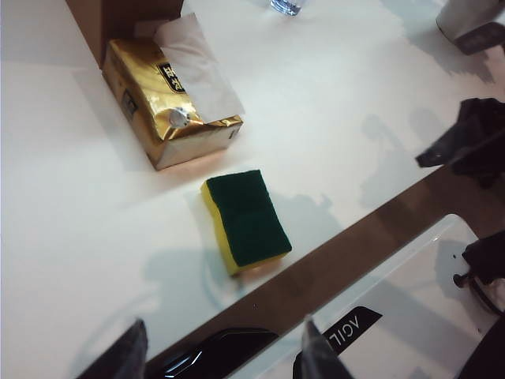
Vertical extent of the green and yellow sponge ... 0.03 m.
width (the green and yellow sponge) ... 0.07 m.
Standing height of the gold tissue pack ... 0.06 m.
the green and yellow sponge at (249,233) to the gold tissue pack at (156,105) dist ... 0.16 m.
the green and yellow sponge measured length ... 0.10 m.
